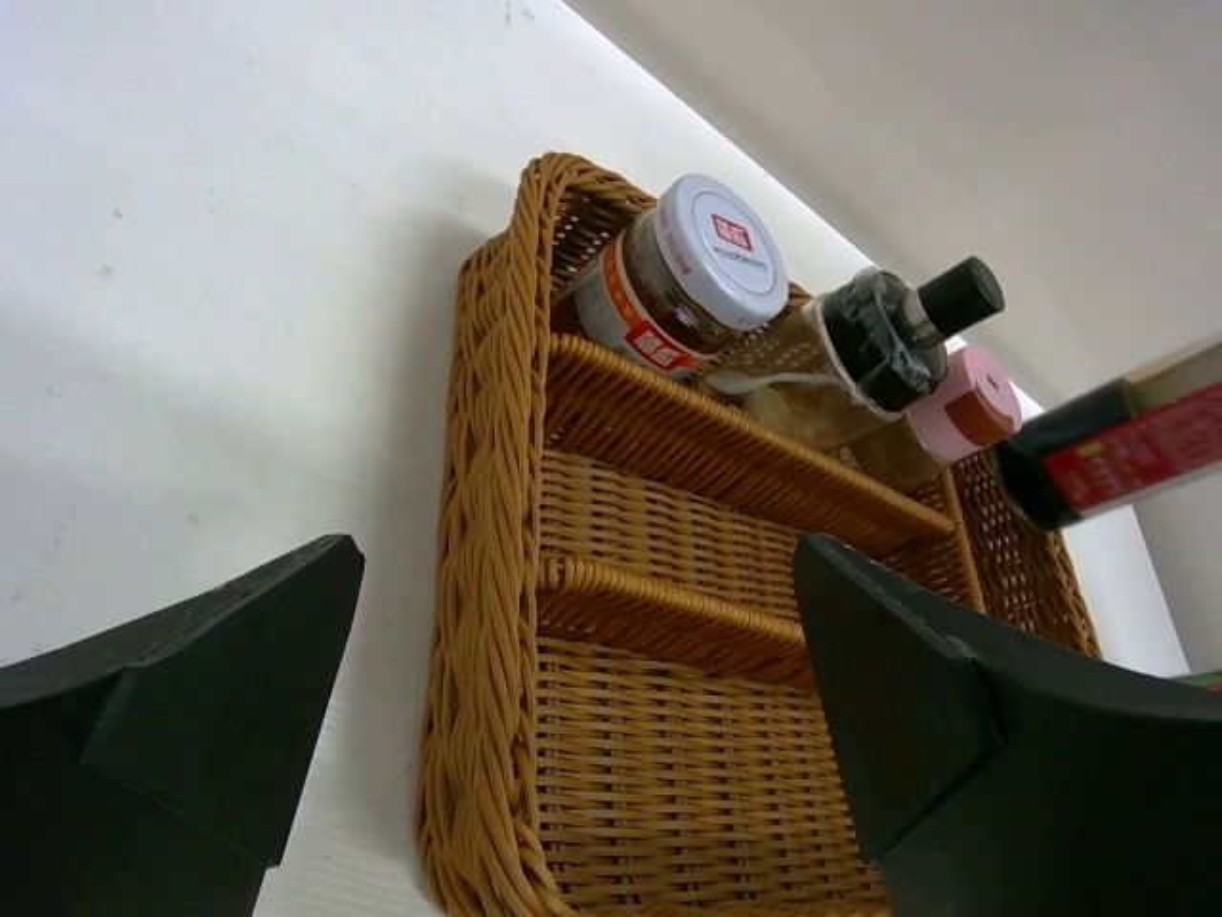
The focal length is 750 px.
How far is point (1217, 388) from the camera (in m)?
0.343
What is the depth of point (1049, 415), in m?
0.405
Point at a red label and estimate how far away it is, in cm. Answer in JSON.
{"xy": [1173, 440], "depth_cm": 36.0}
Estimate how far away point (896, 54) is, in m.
0.519
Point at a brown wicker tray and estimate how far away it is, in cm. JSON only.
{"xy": [631, 759], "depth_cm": 27.0}
